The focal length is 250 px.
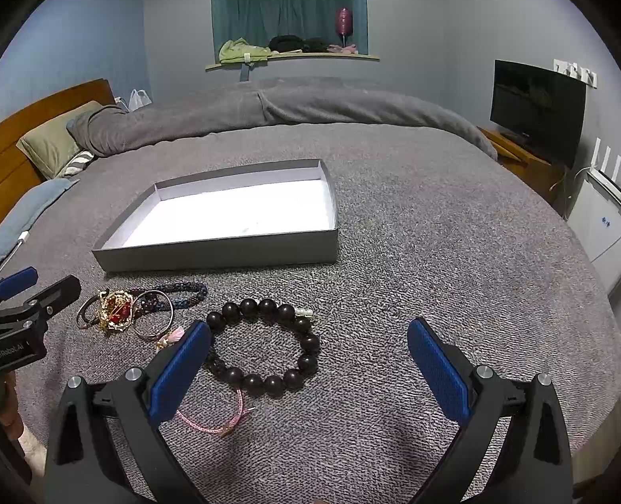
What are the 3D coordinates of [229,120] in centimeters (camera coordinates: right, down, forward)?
(-27.7, -45.3, 72.2)

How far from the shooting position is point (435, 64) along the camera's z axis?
1.638 m

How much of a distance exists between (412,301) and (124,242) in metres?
0.365

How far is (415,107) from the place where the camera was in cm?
65.9

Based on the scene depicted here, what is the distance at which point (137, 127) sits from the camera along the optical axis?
766 mm

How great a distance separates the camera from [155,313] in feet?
0.624

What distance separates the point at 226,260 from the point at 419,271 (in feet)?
0.593

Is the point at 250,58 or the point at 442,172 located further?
the point at 250,58

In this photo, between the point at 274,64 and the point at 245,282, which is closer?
the point at 245,282

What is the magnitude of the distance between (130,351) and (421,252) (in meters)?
0.294

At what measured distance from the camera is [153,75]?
160.0cm

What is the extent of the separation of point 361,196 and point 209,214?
0.212 meters

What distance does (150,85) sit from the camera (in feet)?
5.386

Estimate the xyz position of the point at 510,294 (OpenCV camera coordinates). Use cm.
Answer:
(20.9, 4.3, 18.8)

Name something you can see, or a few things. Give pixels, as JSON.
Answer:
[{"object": "pink cord", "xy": [205, 430]}]

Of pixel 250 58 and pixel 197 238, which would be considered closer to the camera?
pixel 197 238

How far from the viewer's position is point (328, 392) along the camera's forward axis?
15.0cm

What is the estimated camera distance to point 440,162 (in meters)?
0.433
